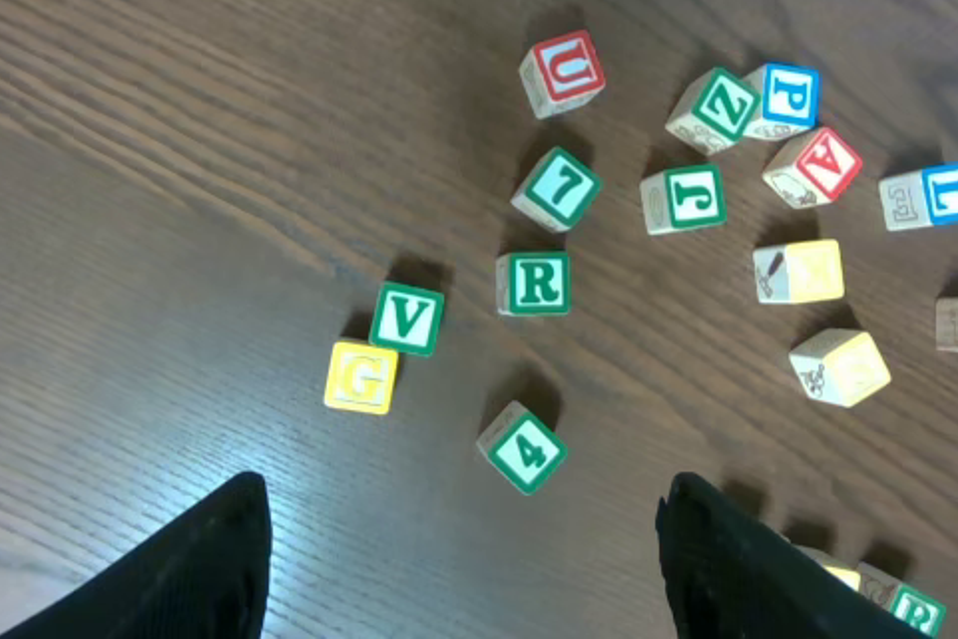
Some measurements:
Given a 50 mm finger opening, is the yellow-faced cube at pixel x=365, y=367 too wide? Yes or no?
No
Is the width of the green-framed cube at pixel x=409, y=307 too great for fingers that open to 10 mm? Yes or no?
Yes
